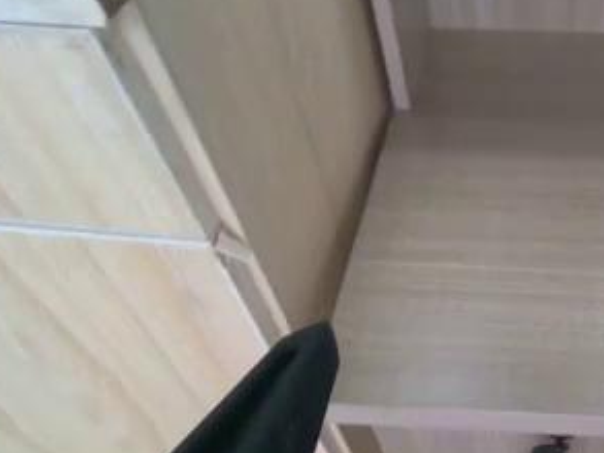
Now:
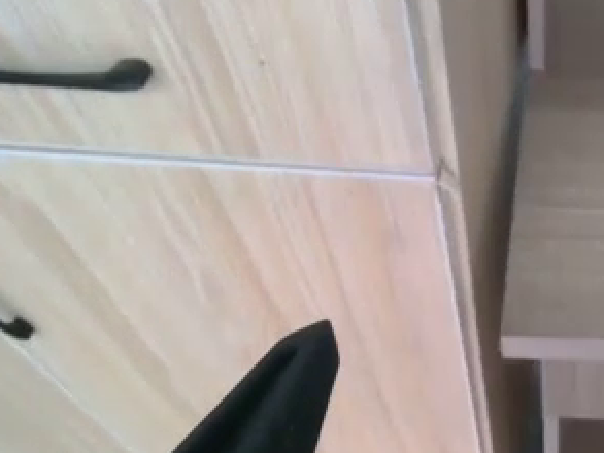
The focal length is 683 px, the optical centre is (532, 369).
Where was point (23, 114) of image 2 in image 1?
out of view
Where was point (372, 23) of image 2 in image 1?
[88, 91]
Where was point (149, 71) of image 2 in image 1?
out of view
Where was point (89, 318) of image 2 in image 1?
out of view
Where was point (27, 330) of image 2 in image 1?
out of view
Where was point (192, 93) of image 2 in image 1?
out of view
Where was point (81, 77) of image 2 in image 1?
out of view
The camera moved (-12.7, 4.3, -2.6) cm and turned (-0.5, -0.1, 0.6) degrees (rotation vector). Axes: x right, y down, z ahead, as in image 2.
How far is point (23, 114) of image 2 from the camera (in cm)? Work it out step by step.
Match in image 1: out of view, so can't triangulate
Depth by eye ≈ 41.2 cm
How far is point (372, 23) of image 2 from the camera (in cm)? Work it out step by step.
Match in image 1: (88, 91)
Lens distortion: small
With the camera's turn undone = (88, 91) rotated by (0.5, 0.1, -0.6) degrees = (85, 89)
Disparity in x = 85 - 372 = -287 px
Pixels from centre = 85 - 532 = -447 px
Depth = (focal length · move right - pixels from centre · move ahead) / disparity = (683 · (-12.7) - (-447) · (-2.6)) / (-287) = (-8674.1 - 1162.2) / (-287) = -9836.3 / (-287) = 34.3 cm
